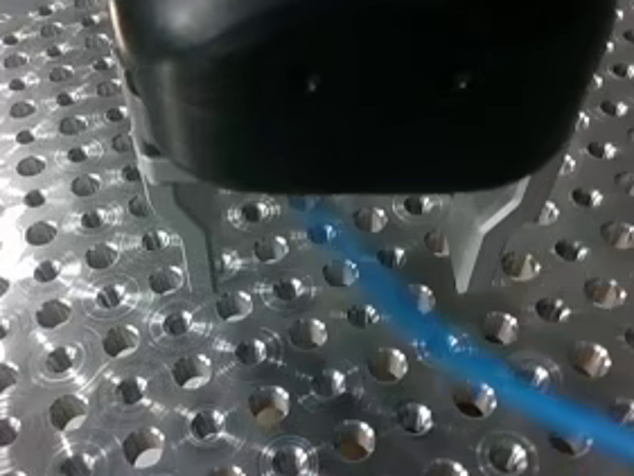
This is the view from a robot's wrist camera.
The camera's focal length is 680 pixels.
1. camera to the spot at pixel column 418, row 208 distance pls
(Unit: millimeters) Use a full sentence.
The spot at pixel column 418, row 208 sits 189 mm from the camera.
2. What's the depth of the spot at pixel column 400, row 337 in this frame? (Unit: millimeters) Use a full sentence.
Measured from the camera, the spot at pixel column 400, row 337 is 162 mm away.
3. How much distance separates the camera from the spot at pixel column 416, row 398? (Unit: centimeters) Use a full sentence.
The estimated depth of the spot at pixel column 416, row 398 from the camera is 15.2 cm.
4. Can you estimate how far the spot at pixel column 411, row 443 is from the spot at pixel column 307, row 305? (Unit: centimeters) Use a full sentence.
distance from the spot at pixel column 307, row 305 to the spot at pixel column 411, row 443 is roughly 4.2 cm
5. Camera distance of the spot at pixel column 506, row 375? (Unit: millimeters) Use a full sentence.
Measured from the camera, the spot at pixel column 506, row 375 is 155 mm away.
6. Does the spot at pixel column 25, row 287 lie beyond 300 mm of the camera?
Nope
